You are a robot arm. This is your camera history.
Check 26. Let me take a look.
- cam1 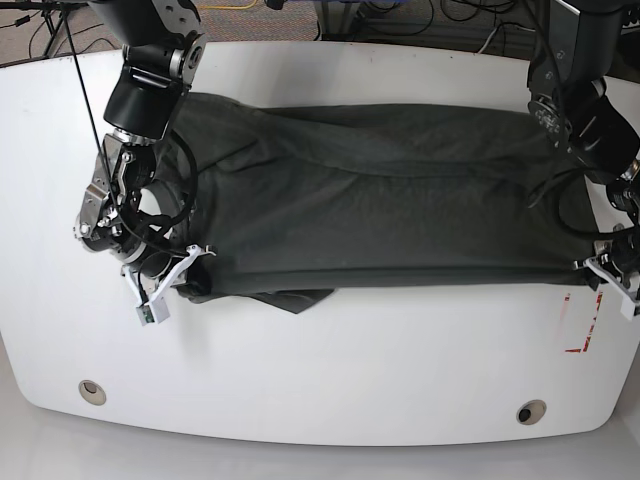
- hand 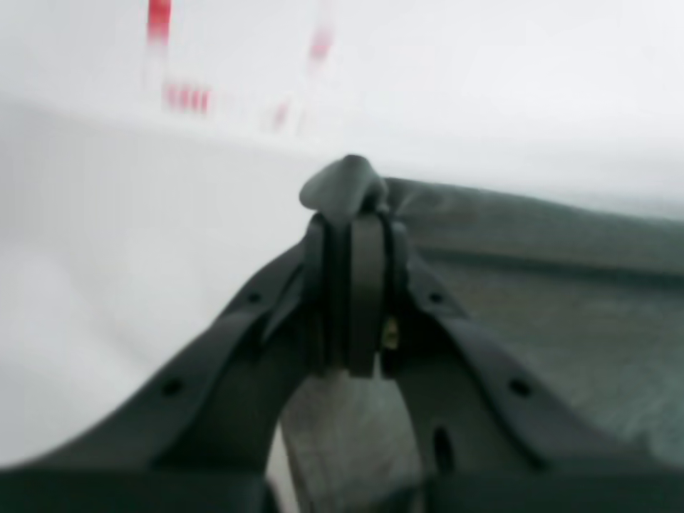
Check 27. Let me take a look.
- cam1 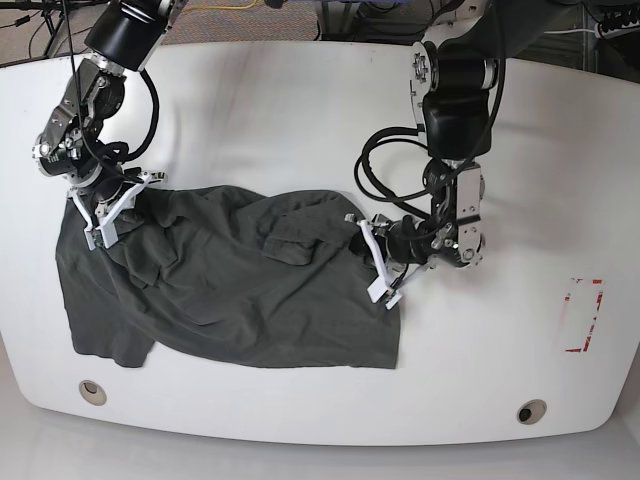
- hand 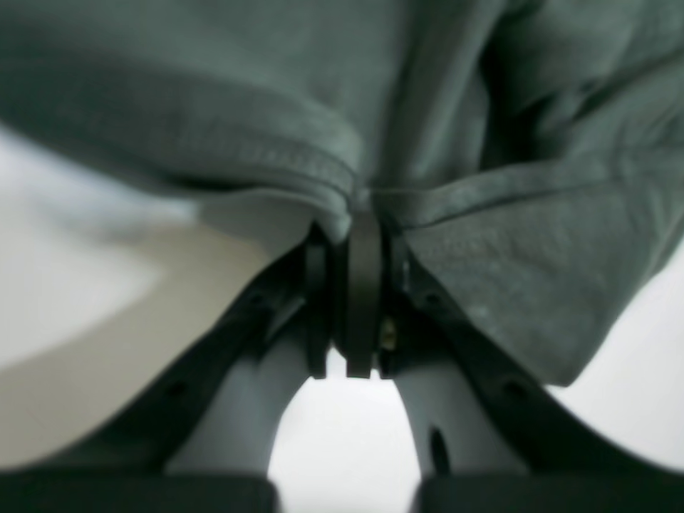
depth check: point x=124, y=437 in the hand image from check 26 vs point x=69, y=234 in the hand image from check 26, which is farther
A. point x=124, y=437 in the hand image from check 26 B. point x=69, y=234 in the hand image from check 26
B. point x=69, y=234 in the hand image from check 26
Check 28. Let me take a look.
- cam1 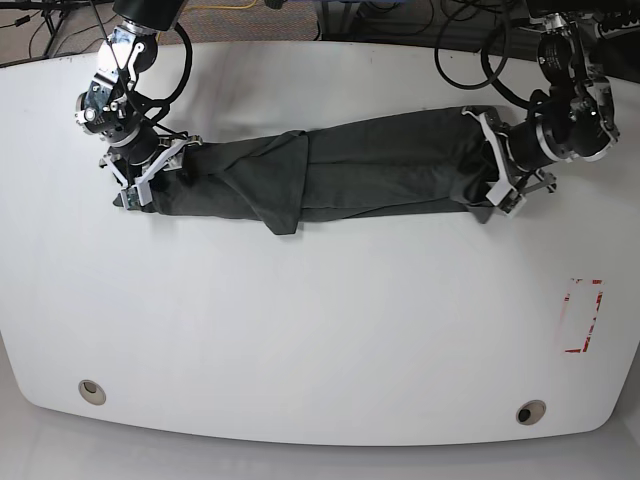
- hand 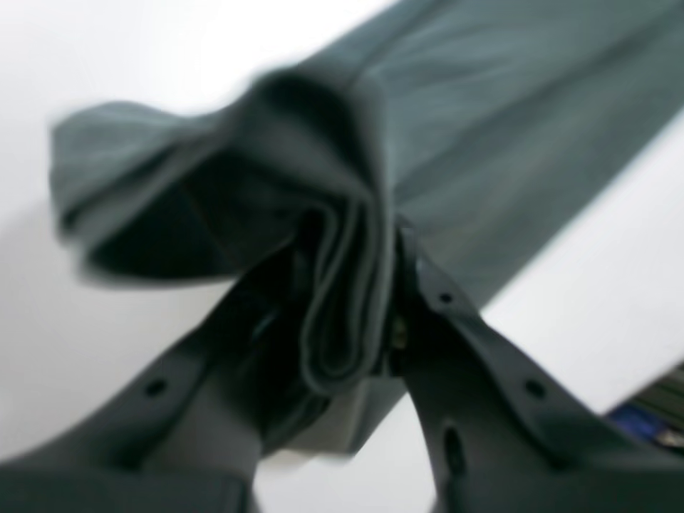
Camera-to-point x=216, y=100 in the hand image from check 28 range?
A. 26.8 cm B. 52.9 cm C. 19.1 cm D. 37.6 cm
C. 19.1 cm
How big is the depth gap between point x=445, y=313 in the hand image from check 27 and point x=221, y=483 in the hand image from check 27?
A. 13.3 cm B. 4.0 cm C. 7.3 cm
B. 4.0 cm
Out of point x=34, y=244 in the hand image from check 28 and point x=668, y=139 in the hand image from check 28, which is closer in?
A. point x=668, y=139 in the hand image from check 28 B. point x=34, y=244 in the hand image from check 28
B. point x=34, y=244 in the hand image from check 28
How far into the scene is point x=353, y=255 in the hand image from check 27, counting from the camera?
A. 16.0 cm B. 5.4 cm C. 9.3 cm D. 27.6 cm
C. 9.3 cm
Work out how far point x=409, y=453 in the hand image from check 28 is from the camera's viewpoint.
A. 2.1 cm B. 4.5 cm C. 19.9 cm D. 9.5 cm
C. 19.9 cm
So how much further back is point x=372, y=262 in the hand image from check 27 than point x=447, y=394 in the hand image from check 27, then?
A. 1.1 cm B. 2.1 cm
B. 2.1 cm
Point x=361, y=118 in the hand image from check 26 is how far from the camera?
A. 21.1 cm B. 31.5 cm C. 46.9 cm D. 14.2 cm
A. 21.1 cm
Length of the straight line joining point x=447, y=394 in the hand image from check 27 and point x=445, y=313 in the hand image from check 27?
1.6 cm
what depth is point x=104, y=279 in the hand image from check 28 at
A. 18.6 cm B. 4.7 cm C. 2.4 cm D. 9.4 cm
A. 18.6 cm
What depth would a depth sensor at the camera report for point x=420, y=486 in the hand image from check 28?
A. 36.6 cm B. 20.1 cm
B. 20.1 cm
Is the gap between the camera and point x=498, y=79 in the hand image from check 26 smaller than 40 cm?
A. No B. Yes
B. Yes
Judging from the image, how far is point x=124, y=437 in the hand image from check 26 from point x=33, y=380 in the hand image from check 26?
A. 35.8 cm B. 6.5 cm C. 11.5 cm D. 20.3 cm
D. 20.3 cm
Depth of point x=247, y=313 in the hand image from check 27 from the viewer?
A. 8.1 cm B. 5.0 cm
A. 8.1 cm
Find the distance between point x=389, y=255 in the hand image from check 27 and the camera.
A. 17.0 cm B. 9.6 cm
B. 9.6 cm
